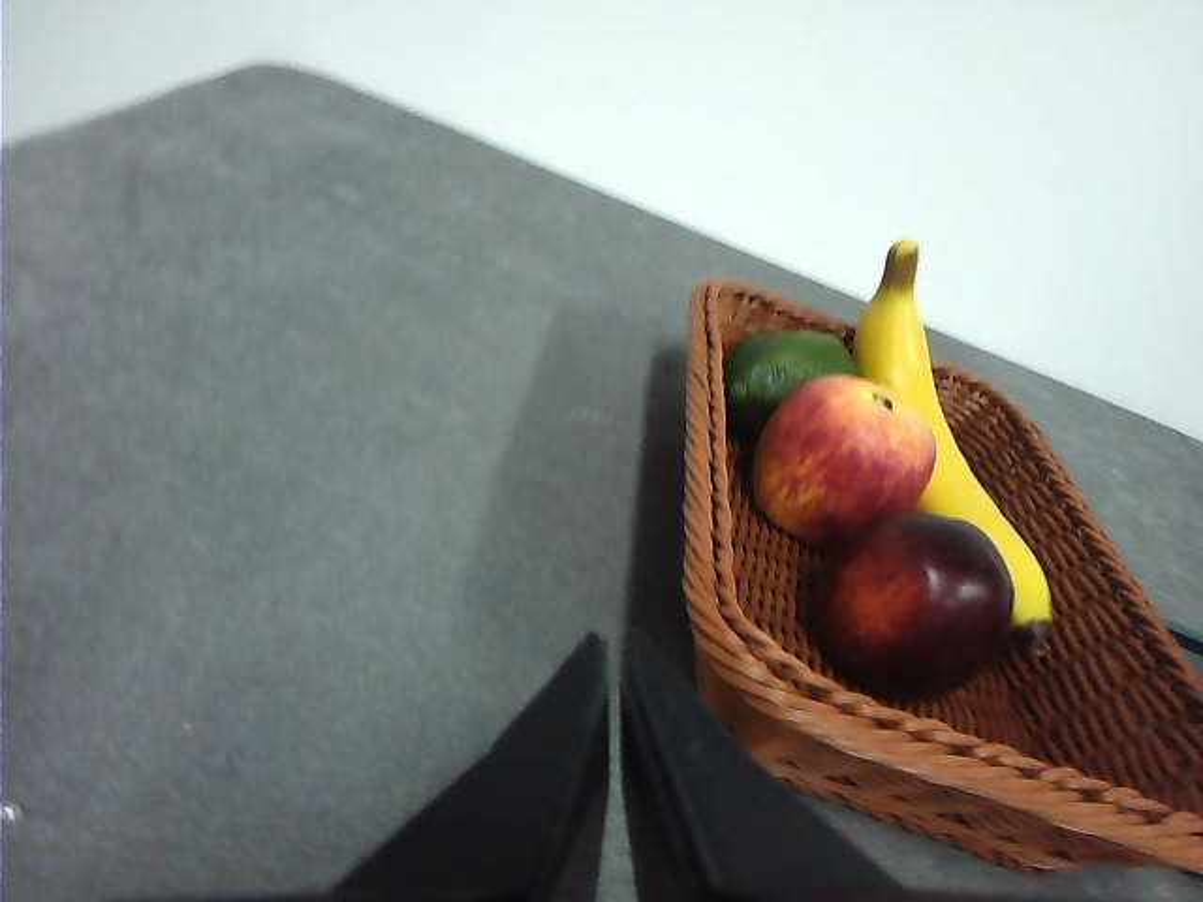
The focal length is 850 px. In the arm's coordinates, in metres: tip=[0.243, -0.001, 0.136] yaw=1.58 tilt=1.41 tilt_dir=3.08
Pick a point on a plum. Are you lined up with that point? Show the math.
Plum: pixel (916, 600)
Where the gripper would land if lowered vertically: below the image
Error right in the image ≈ 0.126 m
Error up in the image ≈ 0.126 m
Image right, in the arm's axes = (cos(yaw), sin(yaw)) = (cos(1.58), sin(1.58)) = (-0.009, 1.000)
Image up, in the arm's axes = (-sin(yaw), cos(yaw)) = (-1.000, -0.009)
Move = error right × image right + error up × image up = 0.126 × (-0.009, 1.000) + 0.126 × (-1.000, -0.009) = (-0.127, 0.125) m
Target = tip + move = (0.243, -0.001) + (-0.127, 0.125) = (0.116, 0.124) m
Length of the move = √((-0.127)² + 0.125²) = 0.178 m
Lined up (within 0.02 m)? 0.178 ≥ 0.02, so no
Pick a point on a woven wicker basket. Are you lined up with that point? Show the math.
Woven wicker basket: pixel (886, 762)
Where the gripper would land if lowered vertically: below the image
Error right in the image ≈ 0.098 m
Error up in the image ≈ 0.058 m
Image right, in the arm's axes = (cos(yaw), sin(yaw)) = (cos(1.58), sin(1.58)) = (-0.009, 1.000)
Image up, in the arm's axes = (-sin(yaw), cos(yaw)) = (-1.000, -0.009)
Move = error right × image right + error up × image up = 0.098 × (-0.009, 1.000) + 0.058 × (-1.000, -0.009) = (-0.059, 0.097) m
Target = tip + move = (0.243, -0.001) + (-0.059, 0.097) = (0.184, 0.096) m
Length of the move = √((-0.059)² + 0.097²) = 0.114 m
Lined up (within 0.02 m)? 0.114 ≥ 0.02, so no
